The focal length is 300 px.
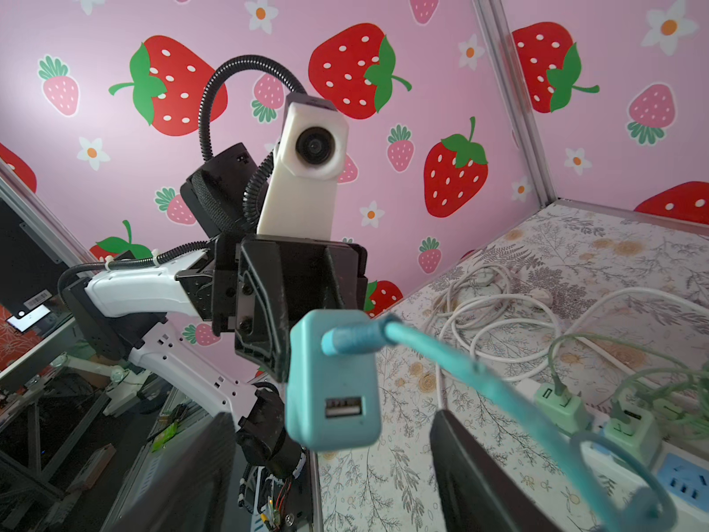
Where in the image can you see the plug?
[332, 368]

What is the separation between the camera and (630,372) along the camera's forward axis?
0.395 metres

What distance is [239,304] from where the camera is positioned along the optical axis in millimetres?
153

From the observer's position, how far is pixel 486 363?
513 mm

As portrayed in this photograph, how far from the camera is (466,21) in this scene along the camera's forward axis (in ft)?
2.133

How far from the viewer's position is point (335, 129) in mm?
161

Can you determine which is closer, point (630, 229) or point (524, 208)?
point (630, 229)

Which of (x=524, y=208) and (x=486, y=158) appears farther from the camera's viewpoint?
(x=524, y=208)

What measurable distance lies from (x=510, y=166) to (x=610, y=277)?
0.359 meters

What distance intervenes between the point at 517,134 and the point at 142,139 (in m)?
0.860

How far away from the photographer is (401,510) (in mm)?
406

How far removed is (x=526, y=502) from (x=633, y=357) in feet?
1.568

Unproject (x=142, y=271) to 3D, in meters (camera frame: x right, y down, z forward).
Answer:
(-0.250, 0.006, 0.332)

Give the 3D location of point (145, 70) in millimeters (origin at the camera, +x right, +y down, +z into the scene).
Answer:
(-421, -365, 561)

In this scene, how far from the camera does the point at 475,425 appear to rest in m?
0.445

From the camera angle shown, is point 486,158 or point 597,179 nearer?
point 597,179

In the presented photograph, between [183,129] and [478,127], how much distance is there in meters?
0.673

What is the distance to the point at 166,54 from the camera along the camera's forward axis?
56.0 cm
